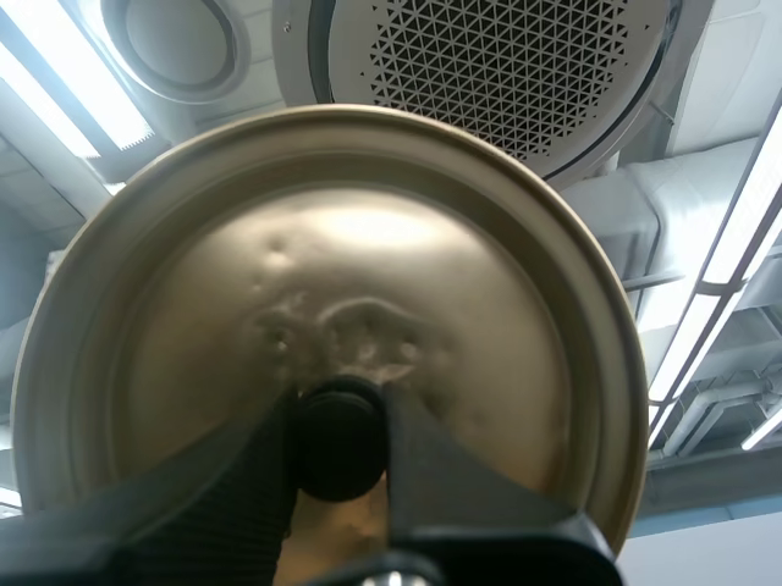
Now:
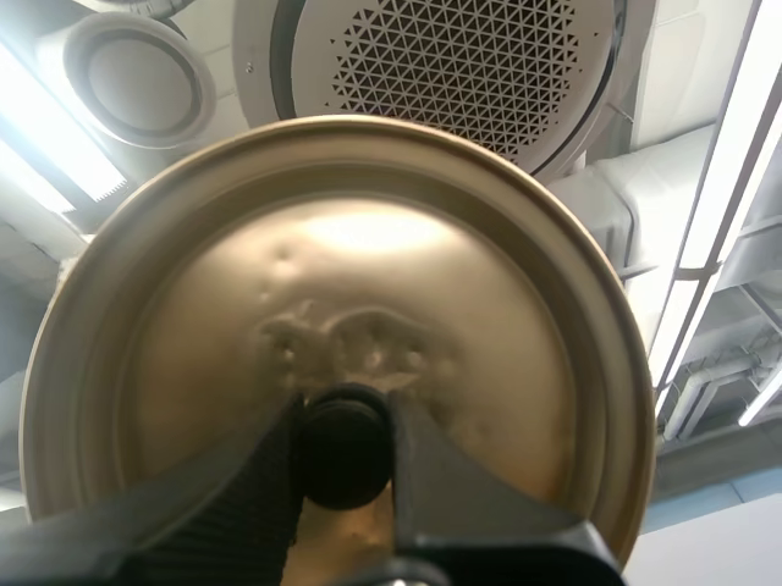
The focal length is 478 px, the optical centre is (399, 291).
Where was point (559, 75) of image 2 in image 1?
[603, 66]
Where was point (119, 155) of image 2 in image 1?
[148, 106]
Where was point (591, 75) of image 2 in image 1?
[636, 70]
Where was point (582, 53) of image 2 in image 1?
[630, 45]
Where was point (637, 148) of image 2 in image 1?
[673, 154]
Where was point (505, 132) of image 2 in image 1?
[540, 121]
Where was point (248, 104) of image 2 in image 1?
[282, 70]
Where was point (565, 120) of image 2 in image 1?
[602, 115]
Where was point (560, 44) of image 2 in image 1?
[608, 33]
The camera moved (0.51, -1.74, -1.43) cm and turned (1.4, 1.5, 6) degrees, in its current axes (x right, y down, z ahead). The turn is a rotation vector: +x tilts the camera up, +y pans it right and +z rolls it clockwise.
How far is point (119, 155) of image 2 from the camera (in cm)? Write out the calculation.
Same point in image 1: (148, 106)
Lens distortion: small
Without the rotation = (148, 106) rotated by (-1.4, -1.5, -6) degrees = (116, 145)
Parallax in y = 145 − 155 = -10 px
Pixels from centre = 145 − 291 = -146 px
Depth = (focal length × move down − pixels from centre × move ahead) ÷ parallax = (478 × (-1.74) − (-146) × (-1.43)) ÷ (-10) = (-831.72 − 208.78) ÷ (-10) = -1040.5 ÷ (-10) = 104.0 cm
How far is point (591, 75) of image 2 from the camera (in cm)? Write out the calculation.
Same point in image 1: (636, 70)
Lens distortion: small
Without the rotation = (636, 70) rotated by (-1.4, -1.5, -6) degrees = (595, 64)
Parallax in y = 64 − 75 = -11 px
Pixels from centre = 64 − 291 = -227 px
Depth = (focal length × move down − pixels from centre × move ahead) ÷ parallax = (478 × (-1.74) − (-227) × (-1.43)) ÷ (-11) = (-831.72 − 324.61) ÷ (-11) = -1156.33 ÷ (-11) = 105.1 cm
